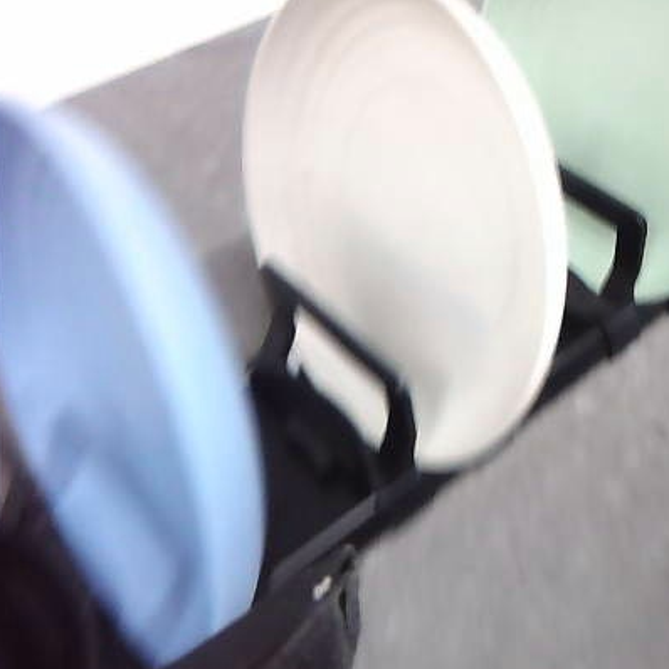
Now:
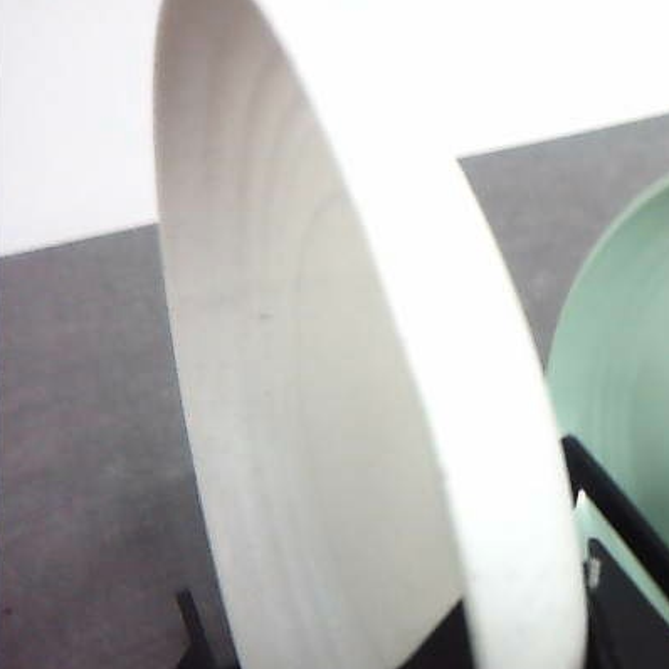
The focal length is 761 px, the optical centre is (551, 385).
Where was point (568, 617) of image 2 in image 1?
moved
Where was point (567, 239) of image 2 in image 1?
hidden
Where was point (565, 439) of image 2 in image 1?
hidden
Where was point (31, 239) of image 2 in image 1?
out of view
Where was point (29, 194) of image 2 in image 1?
out of view
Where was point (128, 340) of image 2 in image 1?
hidden
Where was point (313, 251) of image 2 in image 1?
out of view
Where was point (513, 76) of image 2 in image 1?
out of view
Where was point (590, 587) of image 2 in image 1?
on the gripper
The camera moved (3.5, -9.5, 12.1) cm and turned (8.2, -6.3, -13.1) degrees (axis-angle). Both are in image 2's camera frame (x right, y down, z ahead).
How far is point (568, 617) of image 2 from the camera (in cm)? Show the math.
Same point in image 1: it moved, so can't triangulate
Estimated depth ≈ 8.0 cm
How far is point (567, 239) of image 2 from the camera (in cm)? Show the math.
Same point in image 1: hidden, so can't triangulate
Estimated depth ≈ 57.2 cm
